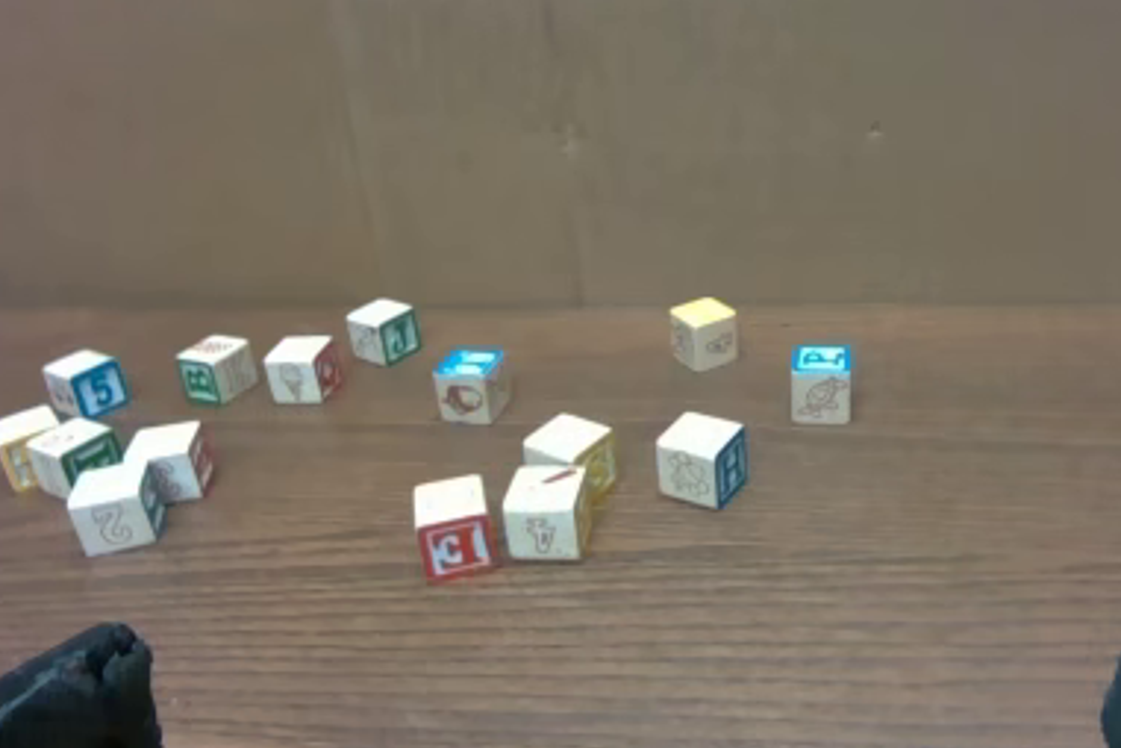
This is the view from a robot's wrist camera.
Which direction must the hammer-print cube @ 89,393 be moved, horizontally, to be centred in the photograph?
right
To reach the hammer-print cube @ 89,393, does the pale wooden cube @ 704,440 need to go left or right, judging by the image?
left
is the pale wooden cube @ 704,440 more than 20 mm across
yes
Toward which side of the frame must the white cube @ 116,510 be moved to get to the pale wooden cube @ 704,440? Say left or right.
right
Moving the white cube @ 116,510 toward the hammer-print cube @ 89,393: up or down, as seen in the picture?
up
